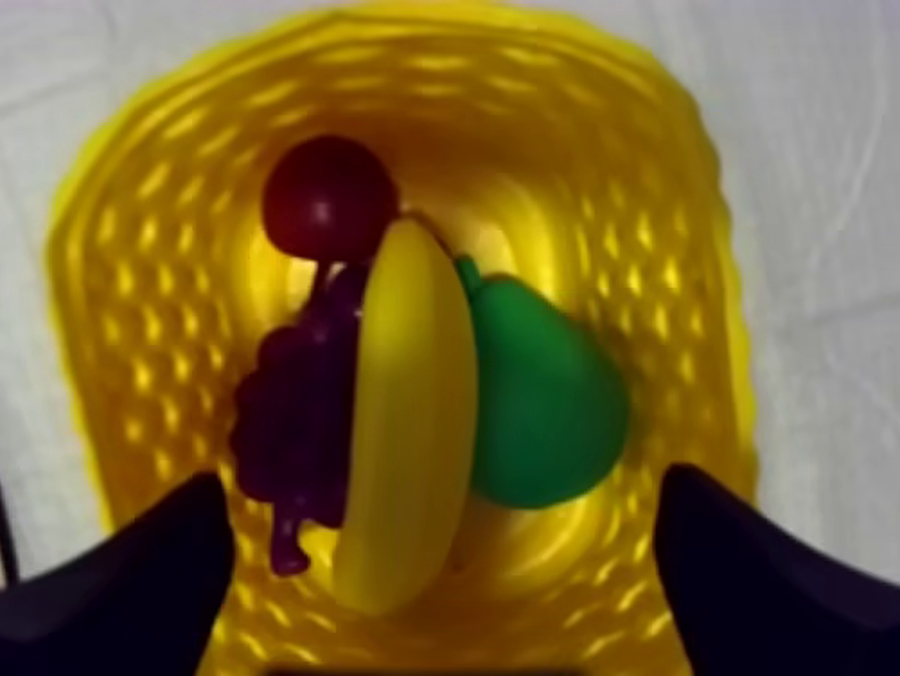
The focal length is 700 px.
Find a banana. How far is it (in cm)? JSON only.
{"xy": [415, 382], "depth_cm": 19.7}
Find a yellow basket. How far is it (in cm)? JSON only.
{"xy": [529, 123], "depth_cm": 22.6}
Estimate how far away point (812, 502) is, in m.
0.289
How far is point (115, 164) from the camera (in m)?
0.164
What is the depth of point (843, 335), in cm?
28.3
